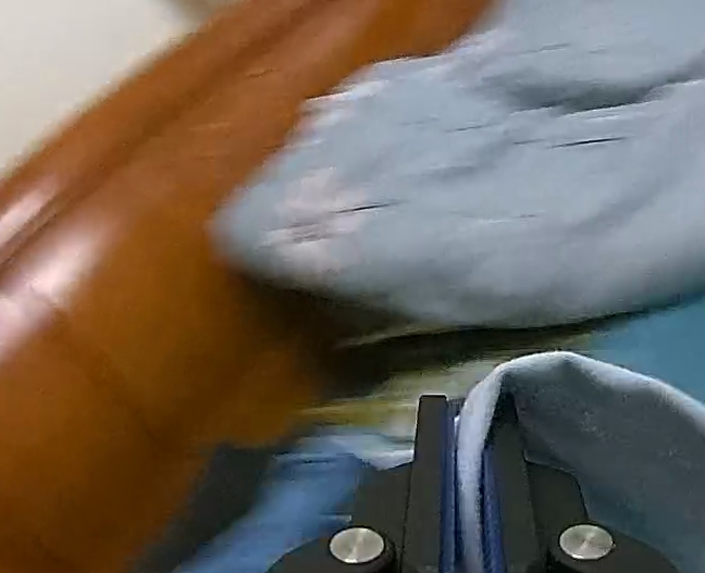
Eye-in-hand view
| camera range gap the spot at (22, 419) over the spot at (629, 563) | 785 millimetres. |
| camera depth of the spot at (479, 99) | 929 millimetres. |
| far object the spot at (205, 491) vs the spot at (188, 88) | The spot at (188, 88). |
| estimated 3D distance, the spot at (41, 36) to the spot at (205, 491) | 930 millimetres. |
| depth to the spot at (41, 36) | 1143 millimetres. |
| range to the spot at (688, 129) | 658 millimetres. |
